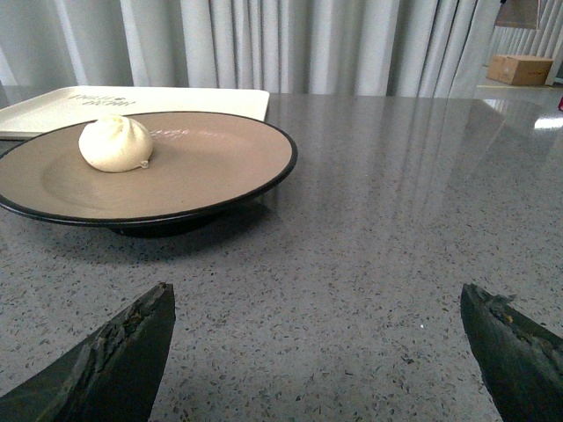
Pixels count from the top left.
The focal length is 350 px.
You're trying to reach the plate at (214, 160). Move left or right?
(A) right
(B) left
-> B
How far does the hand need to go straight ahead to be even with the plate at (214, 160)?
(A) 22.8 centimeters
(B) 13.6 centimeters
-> A
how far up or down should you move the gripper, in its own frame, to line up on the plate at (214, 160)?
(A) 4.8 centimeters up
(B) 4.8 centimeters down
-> B
